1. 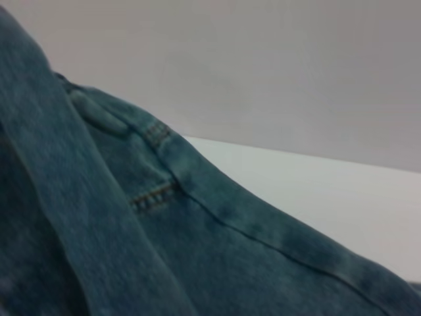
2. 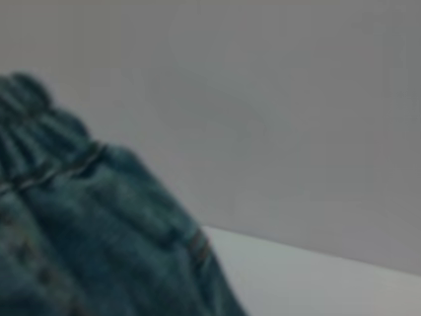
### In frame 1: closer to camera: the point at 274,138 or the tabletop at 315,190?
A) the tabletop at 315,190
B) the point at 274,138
A

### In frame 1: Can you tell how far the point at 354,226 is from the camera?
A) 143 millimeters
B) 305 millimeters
B

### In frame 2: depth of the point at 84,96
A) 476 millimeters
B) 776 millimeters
A

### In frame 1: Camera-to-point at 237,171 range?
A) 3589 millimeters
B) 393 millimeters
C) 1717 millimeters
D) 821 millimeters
B

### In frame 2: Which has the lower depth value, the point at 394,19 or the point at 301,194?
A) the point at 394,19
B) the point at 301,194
A

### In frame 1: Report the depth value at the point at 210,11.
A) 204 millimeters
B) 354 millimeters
B

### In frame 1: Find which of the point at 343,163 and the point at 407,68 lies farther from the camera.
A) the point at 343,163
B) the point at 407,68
A

